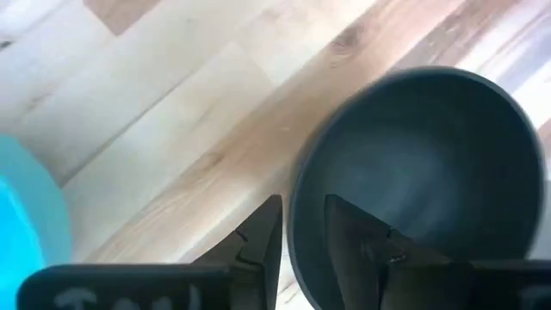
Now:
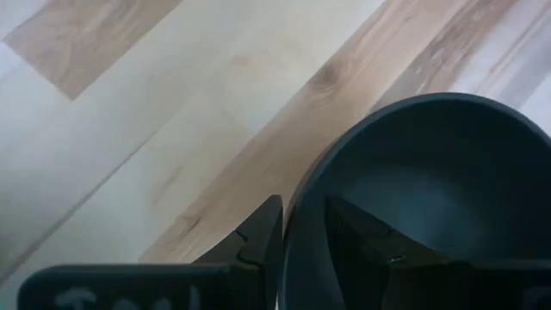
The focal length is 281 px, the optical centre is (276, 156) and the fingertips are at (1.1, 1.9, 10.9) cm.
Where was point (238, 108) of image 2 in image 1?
[264, 60]
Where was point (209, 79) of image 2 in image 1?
[241, 30]
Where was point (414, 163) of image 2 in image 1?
[415, 126]
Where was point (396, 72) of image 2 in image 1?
[411, 42]
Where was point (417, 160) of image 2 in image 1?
[419, 124]
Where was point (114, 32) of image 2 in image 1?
out of view
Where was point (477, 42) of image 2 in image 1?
[492, 21]
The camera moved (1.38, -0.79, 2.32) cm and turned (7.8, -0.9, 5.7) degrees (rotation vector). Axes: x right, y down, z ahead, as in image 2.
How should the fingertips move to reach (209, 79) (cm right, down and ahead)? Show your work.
In image 1: (241, 30)
Lens distortion: small
Without the rotation = (241, 30) rotated by (-7.8, 0.9, -5.7) degrees = (237, 77)
Parallax in x = 237 − 209 = 28 px
Pixels from centre = 237 − 276 = -39 px
Depth = (focal length × move right − pixels from centre × move ahead) / parallax = (281 × 1.38 − (-39) × 2.32) / 28 = (387.78 − (-90.48)) / 28 = 478.26 / 28 = 17.1 cm
Right of the camera = (x − centre x) × depth / focal length = (209 − 276) × 17.1 / 281 = -4.1 cm
Down from the camera = (y − centre y) × depth / focal length = (79 − 156) × 17.1 / 281 = -4.7 cm
Offset = (right, down, depth) − fingertips = (-4.1, -4.7, 17.1) − (1.1, 1.9, 10.9) = (-5.2, -6.6, 6.2) cm
Would closing now pinch that exact spot? no
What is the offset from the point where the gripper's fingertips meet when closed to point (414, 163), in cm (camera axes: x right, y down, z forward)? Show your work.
In image 1: (415, 126)
Lens distortion: small
Without the rotation = (415, 126) rotated by (-7.8, 0.9, -5.7) degrees = (418, 150)
Parallax in y = 150 − 163 = -13 px
Pixels from centre = 150 − 156 = -6 px
Depth = (focal length × move down − pixels from centre × move ahead) / parallax = (281 × (-0.79) − (-6) × 2.32) / (-13) = (-221.99 − (-13.92)) / (-13) = -208.07 / (-13) = 16.0 cm
Right of the camera = (x − centre x) × depth / focal length = (414 − 276) × 16.0 / 281 = 7.9 cm
Down from the camera = (y − centre y) × depth / focal length = (163 − 156) × 16.0 / 281 = 0.4 cm
Offset = (right, down, depth) − fingertips = (7.9, 0.4, 16.0) − (1.1, 1.9, 10.9) = (6.8, -1.5, 5.1) cm
Would closing now pinch that exact spot? no
